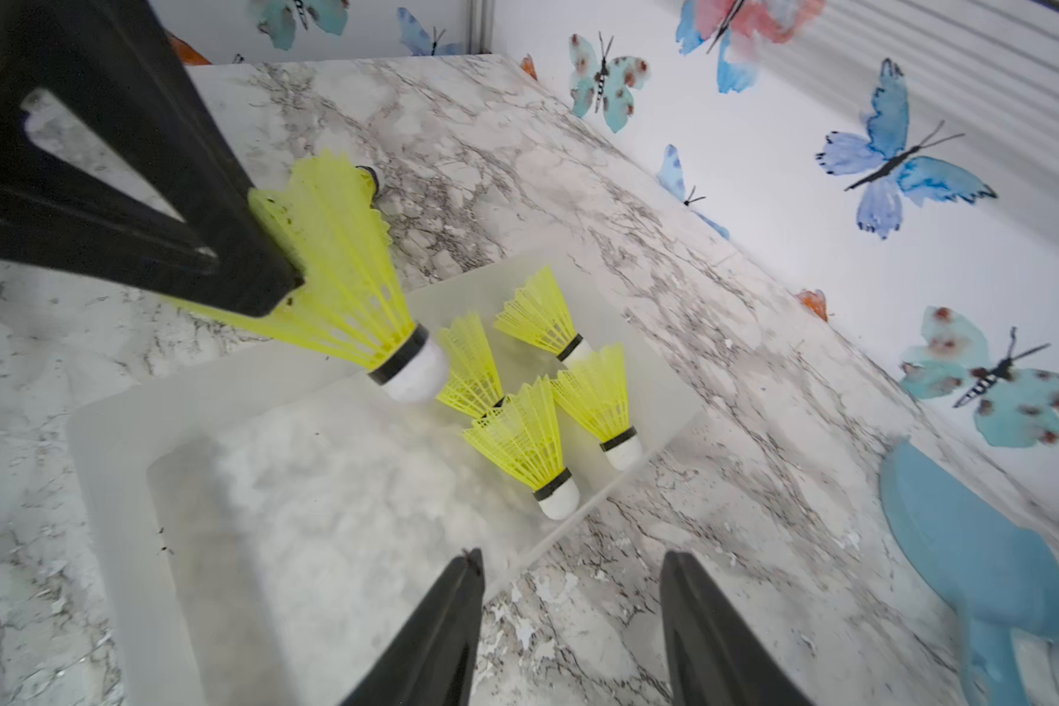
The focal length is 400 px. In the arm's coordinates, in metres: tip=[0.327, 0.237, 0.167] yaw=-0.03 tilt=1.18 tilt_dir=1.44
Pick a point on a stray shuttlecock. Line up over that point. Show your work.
Stray shuttlecock: at (592, 396)
Going straight down, the gripper lands at: (489, 652)
Error right in the image ≈ 0.046 m
Error up in the image ≈ 0.127 m
Image right, in the arm's axes = (cos(yaw), sin(yaw)) = (cos(-0.03), sin(-0.03)) = (1.000, -0.030)
Image up, in the arm's axes = (-sin(yaw), cos(yaw)) = (0.030, 1.000)
Move = error right · image right + error up · image up = 0.046 · (1.000, -0.030) + 0.127 · (0.030, 1.000) = (0.050, 0.126) m
Target = tip + move = (0.327, 0.237) + (0.050, 0.126) = (0.377, 0.363) m
Length of the move = √(0.050² + 0.126²) = 0.136 m
Lined up already (within 0.02 m)? 0.136 ≥ 0.02, so no
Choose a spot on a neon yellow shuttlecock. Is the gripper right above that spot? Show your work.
Neon yellow shuttlecock: at (343, 315)
Going straight down, the gripper lands at: (489, 652)
Error right in the image ≈ -0.066 m
Error up in the image ≈ 0.054 m
Image right, in the arm's axes = (cos(yaw), sin(yaw)) = (cos(-0.03), sin(-0.03)) = (1.000, -0.030)
Image up, in the arm's axes = (-sin(yaw), cos(yaw)) = (0.030, 1.000)
Move = error right · image right + error up · image up = -0.066 · (1.000, -0.030) + 0.054 · (0.030, 1.000) = (-0.064, 0.056) m
Target = tip + move = (0.327, 0.237) + (-0.064, 0.056) = (0.263, 0.293) m
Length of the move = √((-0.064)² + 0.056²) = 0.085 m
Lined up (within 0.02 m)? 0.085 ≥ 0.02, so no
